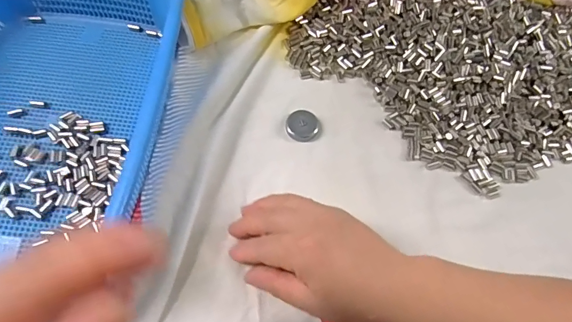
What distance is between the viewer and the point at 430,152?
351 mm

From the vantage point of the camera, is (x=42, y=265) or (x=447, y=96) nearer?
(x=42, y=265)

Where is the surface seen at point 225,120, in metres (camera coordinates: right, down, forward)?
(-0.054, -0.037, 0.354)

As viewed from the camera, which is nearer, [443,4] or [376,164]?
[376,164]

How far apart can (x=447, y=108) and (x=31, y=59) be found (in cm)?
39.2

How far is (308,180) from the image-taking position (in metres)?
0.34

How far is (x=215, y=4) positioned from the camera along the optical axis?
0.37 meters

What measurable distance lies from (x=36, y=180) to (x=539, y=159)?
43.3cm

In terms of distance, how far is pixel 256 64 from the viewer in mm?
383

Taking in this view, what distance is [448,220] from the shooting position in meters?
0.32

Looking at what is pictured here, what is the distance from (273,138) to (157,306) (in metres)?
0.17

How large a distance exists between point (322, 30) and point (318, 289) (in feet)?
0.85

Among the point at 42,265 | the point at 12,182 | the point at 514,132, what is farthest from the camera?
the point at 514,132

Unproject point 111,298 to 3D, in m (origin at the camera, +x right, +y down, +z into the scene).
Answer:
(-0.056, 0.044, 0.129)

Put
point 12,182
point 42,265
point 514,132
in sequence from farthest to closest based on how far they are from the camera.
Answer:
point 514,132, point 12,182, point 42,265

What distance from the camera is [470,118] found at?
0.36m

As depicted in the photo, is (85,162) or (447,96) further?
(447,96)

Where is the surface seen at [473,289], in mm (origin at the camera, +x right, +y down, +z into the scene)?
(116, 80, 240)

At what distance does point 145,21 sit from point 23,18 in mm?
117

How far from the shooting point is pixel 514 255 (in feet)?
1.01

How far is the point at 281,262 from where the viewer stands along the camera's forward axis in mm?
264

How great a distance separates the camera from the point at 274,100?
1.224 feet

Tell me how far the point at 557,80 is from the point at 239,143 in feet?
1.02
